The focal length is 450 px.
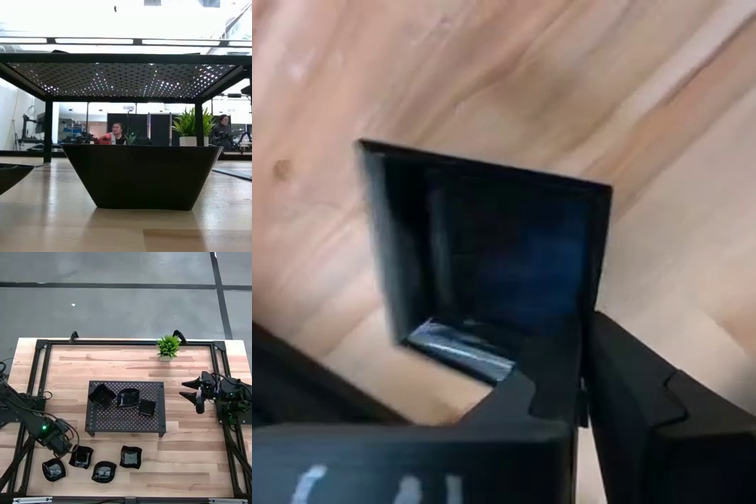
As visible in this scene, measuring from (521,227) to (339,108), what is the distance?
5.4cm

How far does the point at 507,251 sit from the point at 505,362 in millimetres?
36

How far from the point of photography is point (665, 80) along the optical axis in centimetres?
10.1

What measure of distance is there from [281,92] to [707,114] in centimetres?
10.4

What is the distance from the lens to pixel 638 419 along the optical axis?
0.204 feet

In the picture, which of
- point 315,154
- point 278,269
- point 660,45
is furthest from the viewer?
point 278,269

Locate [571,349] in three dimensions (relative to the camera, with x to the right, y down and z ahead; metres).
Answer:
(0.012, 0.018, 0.081)

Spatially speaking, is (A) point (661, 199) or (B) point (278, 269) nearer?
(A) point (661, 199)

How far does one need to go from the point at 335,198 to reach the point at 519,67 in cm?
6.2

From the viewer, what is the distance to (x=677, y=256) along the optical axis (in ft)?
0.404

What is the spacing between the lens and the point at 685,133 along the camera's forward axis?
10.6 cm

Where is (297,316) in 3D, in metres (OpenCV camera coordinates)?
(-0.066, 0.021, 0.152)

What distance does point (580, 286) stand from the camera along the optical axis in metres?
0.123

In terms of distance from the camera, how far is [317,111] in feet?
0.384

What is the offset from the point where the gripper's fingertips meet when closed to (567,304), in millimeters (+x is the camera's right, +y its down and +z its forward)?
(-2, -5, 19)

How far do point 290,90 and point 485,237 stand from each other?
0.197 ft

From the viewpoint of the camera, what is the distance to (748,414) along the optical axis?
58 millimetres

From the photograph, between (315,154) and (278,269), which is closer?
(315,154)

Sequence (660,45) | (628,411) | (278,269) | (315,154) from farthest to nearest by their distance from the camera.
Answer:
(278,269)
(315,154)
(660,45)
(628,411)

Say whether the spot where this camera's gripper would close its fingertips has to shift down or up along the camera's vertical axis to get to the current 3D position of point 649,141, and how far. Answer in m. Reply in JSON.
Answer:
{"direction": "up", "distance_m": 0.047}

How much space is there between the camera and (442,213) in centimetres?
12.7

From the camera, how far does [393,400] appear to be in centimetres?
16.7

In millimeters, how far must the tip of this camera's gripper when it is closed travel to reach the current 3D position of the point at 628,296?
30

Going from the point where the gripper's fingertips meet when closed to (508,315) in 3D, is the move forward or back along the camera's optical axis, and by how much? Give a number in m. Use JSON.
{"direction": "forward", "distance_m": 0.029}

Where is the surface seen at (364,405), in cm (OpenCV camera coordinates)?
(-4.8, 5.4, 16.3)

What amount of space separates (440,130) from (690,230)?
71 mm
